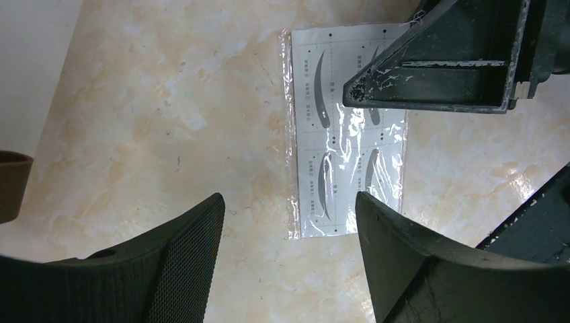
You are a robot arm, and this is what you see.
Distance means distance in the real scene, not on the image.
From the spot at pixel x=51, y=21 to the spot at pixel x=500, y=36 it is 0.251 m.
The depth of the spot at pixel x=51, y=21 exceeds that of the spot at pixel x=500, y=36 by 0.025 m.
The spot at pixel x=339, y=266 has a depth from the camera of 0.241 m.
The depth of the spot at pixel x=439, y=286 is 0.066 m.
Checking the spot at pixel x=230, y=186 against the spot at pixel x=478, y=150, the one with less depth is the spot at pixel x=230, y=186.
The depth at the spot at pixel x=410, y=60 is 0.161 m.
